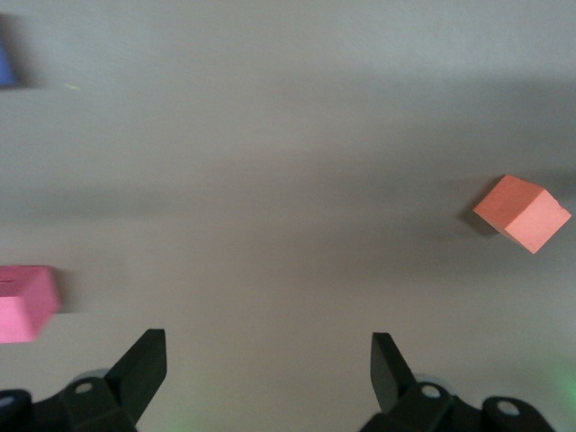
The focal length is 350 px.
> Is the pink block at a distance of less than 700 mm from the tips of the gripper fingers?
Yes
